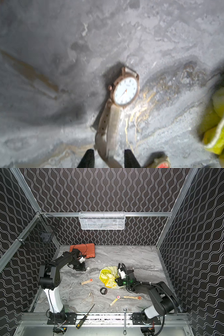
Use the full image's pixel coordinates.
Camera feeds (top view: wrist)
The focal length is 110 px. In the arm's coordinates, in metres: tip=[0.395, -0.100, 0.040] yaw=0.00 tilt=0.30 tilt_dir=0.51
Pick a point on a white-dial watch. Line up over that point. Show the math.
White-dial watch: at (126, 91)
Spot straight below the gripper: (108, 150)
Error right in the image ~ 0.023 m
Error up in the image ~ 0.047 m
Image right, in the arm's axes = (cos(yaw), sin(yaw)) = (cos(0.00), sin(0.00)) = (1.000, 0.000)
Image up, in the arm's axes = (-sin(yaw), cos(yaw)) = (0.000, 1.000)
Move = error right * image right + error up * image up = 0.023 * (1.000, 0.000) + 0.047 * (0.000, 1.000) = (0.023, 0.047) m
Target = tip + move = (0.395, -0.100) + (0.023, 0.047) = (0.418, -0.053) m
Distance to move = sqrt(0.023**2 + 0.047**2) = 0.052 m
Lined up already (within 0.02 m)? 0.052 >= 0.02, so no
